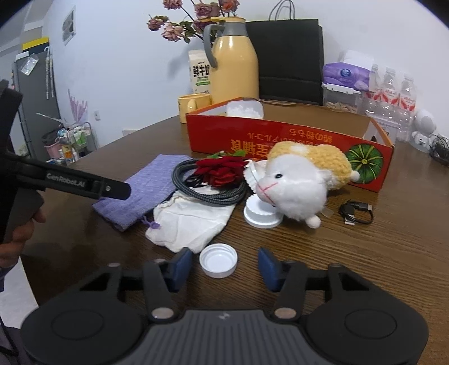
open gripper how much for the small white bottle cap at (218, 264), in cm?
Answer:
Just about 3.0cm.
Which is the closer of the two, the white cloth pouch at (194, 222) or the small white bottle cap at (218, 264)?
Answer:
The small white bottle cap, by the look of it.
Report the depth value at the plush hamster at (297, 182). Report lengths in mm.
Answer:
Approximately 158mm.
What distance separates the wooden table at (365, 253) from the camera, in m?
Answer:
0.160m, roughly.
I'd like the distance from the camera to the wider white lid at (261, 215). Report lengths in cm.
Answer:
Looks like 19.3cm.
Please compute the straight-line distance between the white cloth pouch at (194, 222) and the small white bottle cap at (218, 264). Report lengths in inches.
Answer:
roughly 2.1in
